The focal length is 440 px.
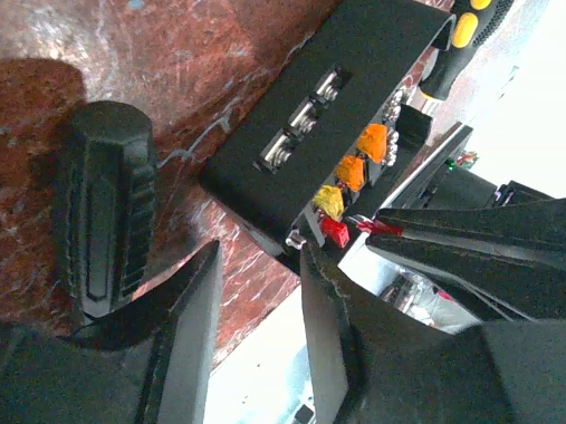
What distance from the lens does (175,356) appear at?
84 millimetres

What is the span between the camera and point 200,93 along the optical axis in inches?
4.23

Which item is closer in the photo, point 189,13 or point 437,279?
point 189,13

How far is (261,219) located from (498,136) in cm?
72.4

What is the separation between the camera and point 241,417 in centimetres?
37.4

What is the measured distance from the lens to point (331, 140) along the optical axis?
0.398ft

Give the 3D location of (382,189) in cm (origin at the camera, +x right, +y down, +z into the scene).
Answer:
(4.4, -1.0, 19.9)

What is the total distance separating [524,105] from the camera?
678 millimetres

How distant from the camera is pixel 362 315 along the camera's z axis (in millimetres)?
85

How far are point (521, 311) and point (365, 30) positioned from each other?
0.093 m

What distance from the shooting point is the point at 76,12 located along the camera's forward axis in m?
0.070

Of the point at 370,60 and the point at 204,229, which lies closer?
the point at 370,60

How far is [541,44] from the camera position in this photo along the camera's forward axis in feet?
2.006

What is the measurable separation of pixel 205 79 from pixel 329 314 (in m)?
0.063

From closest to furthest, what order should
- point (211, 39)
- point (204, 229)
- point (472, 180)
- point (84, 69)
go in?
point (84, 69), point (211, 39), point (204, 229), point (472, 180)

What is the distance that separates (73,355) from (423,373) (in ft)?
0.116

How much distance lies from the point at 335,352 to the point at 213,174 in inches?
2.47

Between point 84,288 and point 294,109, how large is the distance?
7.4 cm

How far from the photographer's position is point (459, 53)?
24.2 cm

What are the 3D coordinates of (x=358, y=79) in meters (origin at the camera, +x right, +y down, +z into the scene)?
(0.022, -0.038, 0.125)

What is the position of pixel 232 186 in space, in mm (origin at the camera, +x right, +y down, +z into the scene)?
(-14, -7, 123)

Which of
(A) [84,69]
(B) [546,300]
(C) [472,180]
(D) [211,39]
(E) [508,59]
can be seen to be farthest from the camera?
(E) [508,59]

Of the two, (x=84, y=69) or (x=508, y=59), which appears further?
(x=508, y=59)
